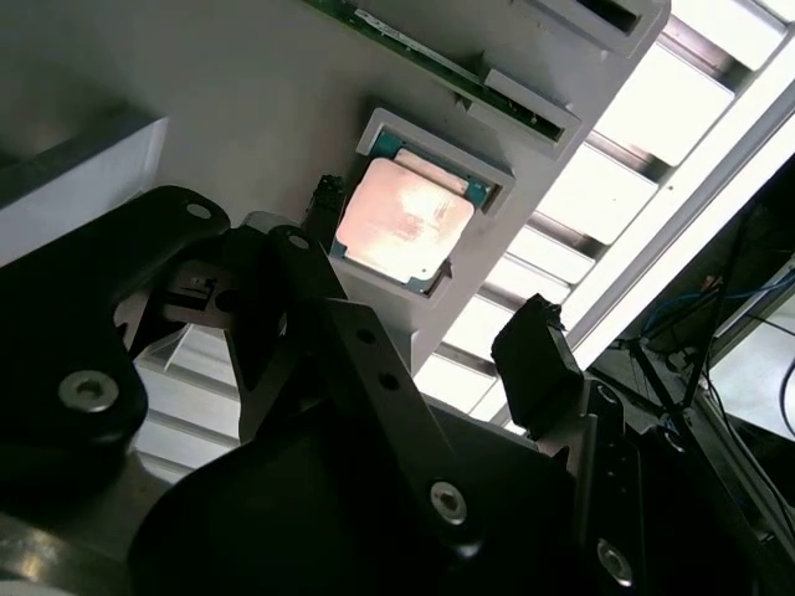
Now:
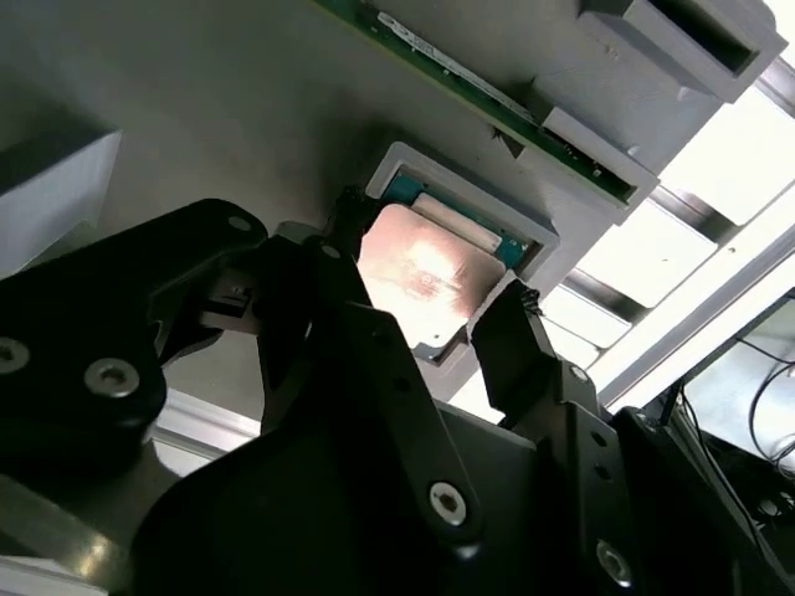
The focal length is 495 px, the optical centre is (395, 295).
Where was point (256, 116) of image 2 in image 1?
[270, 97]
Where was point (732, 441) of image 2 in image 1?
[764, 426]
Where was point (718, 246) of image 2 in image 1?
[659, 186]
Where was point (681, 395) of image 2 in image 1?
[705, 379]
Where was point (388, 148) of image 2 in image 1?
[371, 113]
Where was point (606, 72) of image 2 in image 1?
[539, 43]
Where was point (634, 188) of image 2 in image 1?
[562, 129]
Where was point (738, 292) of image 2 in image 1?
[683, 226]
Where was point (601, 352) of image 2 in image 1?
[572, 288]
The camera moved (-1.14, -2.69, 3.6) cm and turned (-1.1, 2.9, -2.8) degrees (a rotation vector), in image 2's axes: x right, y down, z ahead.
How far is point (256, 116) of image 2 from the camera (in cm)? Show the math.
In image 1: (270, 97)
Lens distortion: small
Corrected for the turn = (270, 97) rotated by (1.1, -2.9, 2.8) degrees = (252, 76)
Shift in y = 76 − 116 = -40 px
Pixels from centre = 76 − 295 = -219 px
Depth = (focal length × move down − pixels from centre × move ahead) ÷ shift = (495 × (-2.69) − (-219) × 3.6) ÷ (-40) = (-1331.55 − (-788.4)) ÷ (-40) = -543.15 ÷ (-40) = 13.6 cm
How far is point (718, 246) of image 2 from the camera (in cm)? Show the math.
In image 1: (659, 186)
Lens distortion: small
Corrected for the turn = (659, 186) rotated by (1.1, -2.9, 2.8) degrees = (634, 191)
Shift in x = 634 − 718 = -84 px
Pixels from centre = 634 − 395 = 239 px
Depth = (focal length × move right − pixels from centre × move ahead) ÷ shift = (495 × (-1.14) − 239 × 3.6) ÷ (-84) = (-564.3 − 860.4) ÷ (-84) = -1424.7 ÷ (-84) = 17.0 cm
